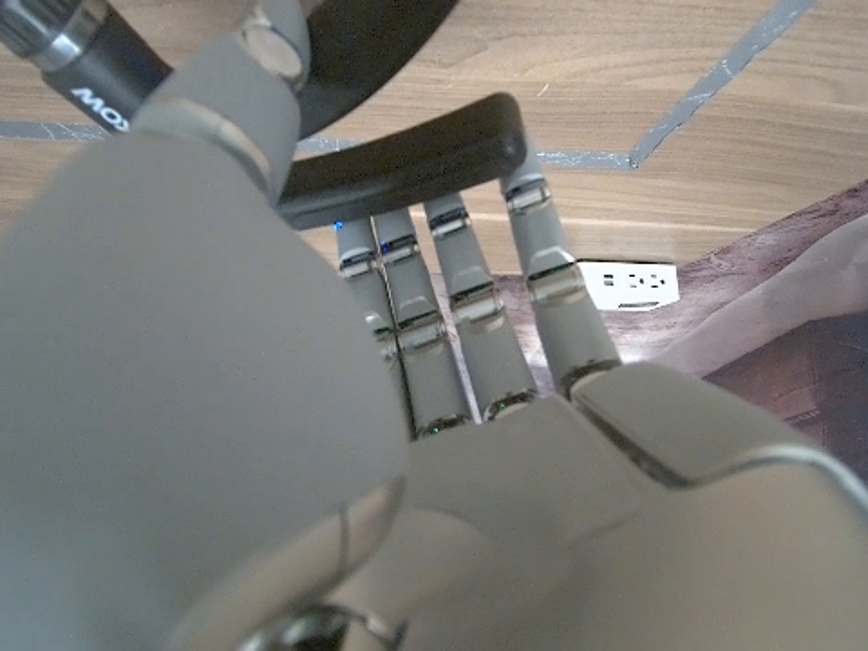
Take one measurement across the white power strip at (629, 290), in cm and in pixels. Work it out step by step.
Actual span ≈ 5.8 cm
Opposite edges: (629, 263), (629, 310)
Span in the image = 310 - 263 = 47 px
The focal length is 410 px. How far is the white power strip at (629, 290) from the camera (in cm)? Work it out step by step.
Distance = focal length * actual span / span in the image = 410 * 5.8 / 47 = 50.6 cm
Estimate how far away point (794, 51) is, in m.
0.22
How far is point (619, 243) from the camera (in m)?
0.47
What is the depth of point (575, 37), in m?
0.21
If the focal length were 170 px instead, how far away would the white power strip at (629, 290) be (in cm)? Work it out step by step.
Distance = focal length * actual span / span in the image = 170 * 5.8 / 47 = 21.0 cm
